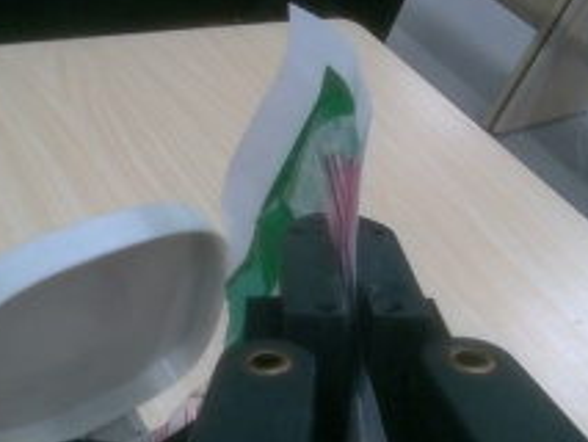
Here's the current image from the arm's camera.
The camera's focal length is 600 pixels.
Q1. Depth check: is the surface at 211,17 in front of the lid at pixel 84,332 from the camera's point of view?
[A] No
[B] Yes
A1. [A]

